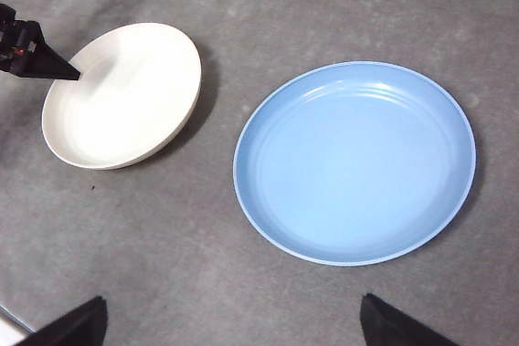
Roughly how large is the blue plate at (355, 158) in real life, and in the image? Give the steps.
Actual span ≈ 19.7 cm
Edge pixels: (234, 163), (474, 163)
Span in the image = 474 - 234 = 240 px
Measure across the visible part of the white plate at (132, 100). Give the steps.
Actual span ≈ 19.6 cm
Edge pixels: (61, 158), (185, 35)
Span in the image = √((185 - 61)² + (158 - 35)²) = 175 px
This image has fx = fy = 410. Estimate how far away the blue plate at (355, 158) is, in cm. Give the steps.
Distance = focal length × actual span / span in the image = 410 × 19.7 / 240 = 33.7 cm
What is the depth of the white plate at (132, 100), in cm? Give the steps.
Distance = focal length × actual span / span in the image = 410 × 19.6 / 175 = 45.9 cm
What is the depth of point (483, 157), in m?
0.345
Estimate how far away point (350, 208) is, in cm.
35.6
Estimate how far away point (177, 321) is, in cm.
36.5
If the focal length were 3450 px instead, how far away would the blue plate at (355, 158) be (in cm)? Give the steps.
Distance = focal length × actual span / span in the image = 3450 × 19.7 / 240 = 283.2 cm
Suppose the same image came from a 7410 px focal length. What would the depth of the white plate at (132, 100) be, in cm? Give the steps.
Distance = focal length × actual span / span in the image = 7410 × 19.6 / 175 = 829.9 cm
